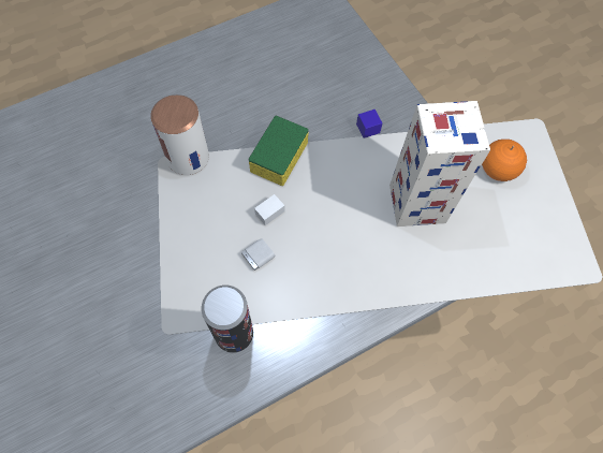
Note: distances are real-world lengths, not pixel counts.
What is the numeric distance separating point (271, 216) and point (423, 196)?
220 mm

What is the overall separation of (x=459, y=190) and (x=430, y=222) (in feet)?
0.331

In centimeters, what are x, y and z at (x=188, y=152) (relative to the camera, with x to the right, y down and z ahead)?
(-16.4, -10.7, 80.8)

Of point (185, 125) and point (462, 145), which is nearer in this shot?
point (462, 145)

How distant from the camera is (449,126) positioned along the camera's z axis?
66.5 centimetres

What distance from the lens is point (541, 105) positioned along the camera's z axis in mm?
1686

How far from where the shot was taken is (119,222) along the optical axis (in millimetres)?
834

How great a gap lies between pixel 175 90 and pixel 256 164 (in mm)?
222

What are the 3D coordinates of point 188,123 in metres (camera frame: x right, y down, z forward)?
(-0.155, -0.140, 0.761)

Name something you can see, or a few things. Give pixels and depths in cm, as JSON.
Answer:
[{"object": "box", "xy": [438, 161], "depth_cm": 66.8}, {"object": "cube", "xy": [369, 123], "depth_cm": 87.8}, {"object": "can", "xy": [228, 318], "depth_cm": 64.0}, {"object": "sponge", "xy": [278, 150], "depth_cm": 84.2}]

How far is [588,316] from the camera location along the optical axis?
1.424 metres

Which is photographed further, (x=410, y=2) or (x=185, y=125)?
(x=410, y=2)

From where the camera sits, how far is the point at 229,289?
2.147 ft

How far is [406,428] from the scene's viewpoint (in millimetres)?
1306

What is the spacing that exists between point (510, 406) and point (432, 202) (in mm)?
782

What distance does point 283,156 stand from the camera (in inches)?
33.01

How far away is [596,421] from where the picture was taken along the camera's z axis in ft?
4.337

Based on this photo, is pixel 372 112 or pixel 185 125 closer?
pixel 185 125
